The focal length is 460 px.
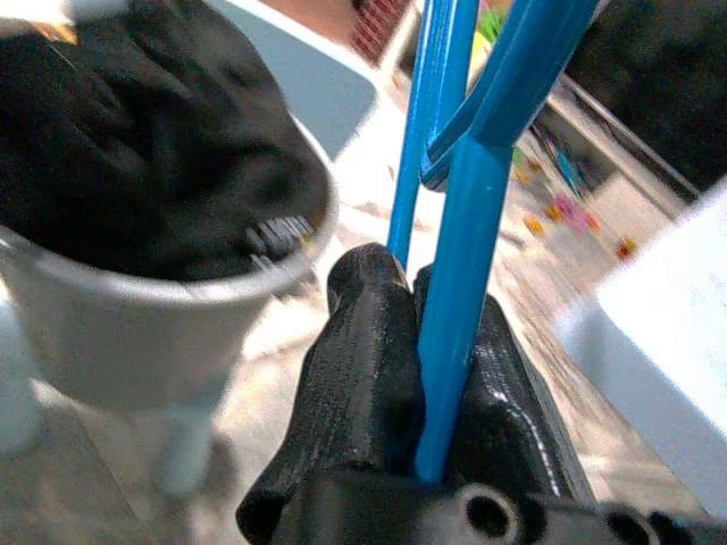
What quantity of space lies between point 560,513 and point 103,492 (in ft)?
2.639

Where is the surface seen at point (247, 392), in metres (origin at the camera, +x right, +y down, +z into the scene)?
(-0.221, 0.235, 0.876)

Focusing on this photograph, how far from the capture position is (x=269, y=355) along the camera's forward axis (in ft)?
3.095

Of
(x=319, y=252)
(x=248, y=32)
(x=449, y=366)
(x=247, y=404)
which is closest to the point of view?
(x=449, y=366)

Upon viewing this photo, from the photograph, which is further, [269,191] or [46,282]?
[269,191]

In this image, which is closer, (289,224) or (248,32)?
(289,224)

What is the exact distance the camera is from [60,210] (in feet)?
0.859

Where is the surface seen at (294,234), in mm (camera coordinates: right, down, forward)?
(-52, -27, 354)

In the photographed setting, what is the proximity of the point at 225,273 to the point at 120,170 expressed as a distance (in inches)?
3.59

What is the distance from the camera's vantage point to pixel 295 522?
0.217 feet

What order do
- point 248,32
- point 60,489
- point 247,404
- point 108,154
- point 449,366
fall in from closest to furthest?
point 449,366, point 108,154, point 248,32, point 60,489, point 247,404

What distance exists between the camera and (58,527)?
2.099 ft

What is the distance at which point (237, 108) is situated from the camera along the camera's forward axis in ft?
1.105

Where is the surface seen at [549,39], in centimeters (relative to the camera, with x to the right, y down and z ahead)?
(2.6, -3.2, 6.3)

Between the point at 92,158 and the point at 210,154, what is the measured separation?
0.075 m

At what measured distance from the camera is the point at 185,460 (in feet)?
2.132

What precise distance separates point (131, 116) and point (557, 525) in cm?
29.3

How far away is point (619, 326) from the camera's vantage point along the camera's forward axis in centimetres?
27.2

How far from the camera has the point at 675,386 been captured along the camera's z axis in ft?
0.840

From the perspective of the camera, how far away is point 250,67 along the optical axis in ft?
1.248

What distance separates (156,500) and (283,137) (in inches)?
24.75
